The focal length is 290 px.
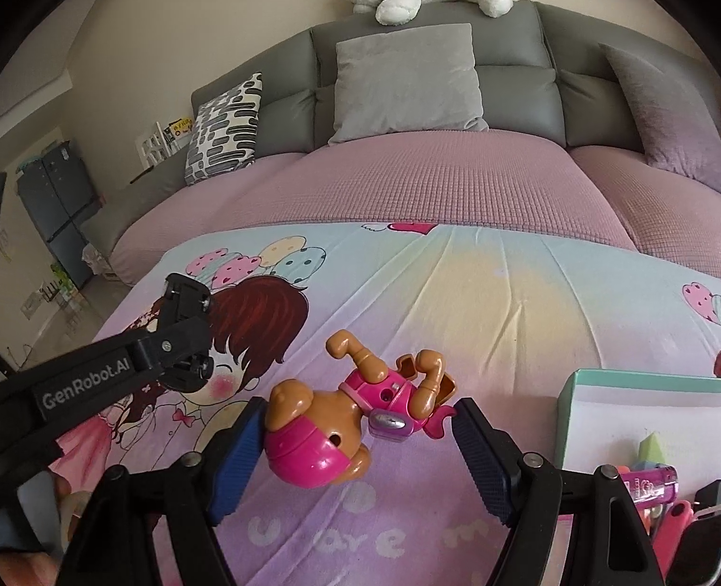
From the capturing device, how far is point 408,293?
22.6 centimetres

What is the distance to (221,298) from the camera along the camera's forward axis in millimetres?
283

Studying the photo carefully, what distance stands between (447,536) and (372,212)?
1.169ft

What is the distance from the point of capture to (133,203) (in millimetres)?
989

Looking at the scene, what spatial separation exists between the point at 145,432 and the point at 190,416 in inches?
2.28

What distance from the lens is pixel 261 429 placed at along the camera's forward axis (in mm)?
98

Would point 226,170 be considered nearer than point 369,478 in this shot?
No

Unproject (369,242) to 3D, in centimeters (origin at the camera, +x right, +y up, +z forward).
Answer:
(1.0, 5.2, 29.7)

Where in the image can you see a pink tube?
(652, 481)

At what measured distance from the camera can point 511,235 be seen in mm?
261

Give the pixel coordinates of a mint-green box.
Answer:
[638, 391]

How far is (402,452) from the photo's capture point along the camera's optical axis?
0.462 ft

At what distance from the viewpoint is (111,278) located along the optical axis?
1.724 m

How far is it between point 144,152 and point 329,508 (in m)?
2.168

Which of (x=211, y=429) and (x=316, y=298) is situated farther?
(x=316, y=298)

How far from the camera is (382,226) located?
12.73 inches

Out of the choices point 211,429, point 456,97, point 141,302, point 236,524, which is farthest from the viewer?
point 456,97

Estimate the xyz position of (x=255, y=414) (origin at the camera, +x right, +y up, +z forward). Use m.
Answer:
(-0.038, -0.044, 0.095)
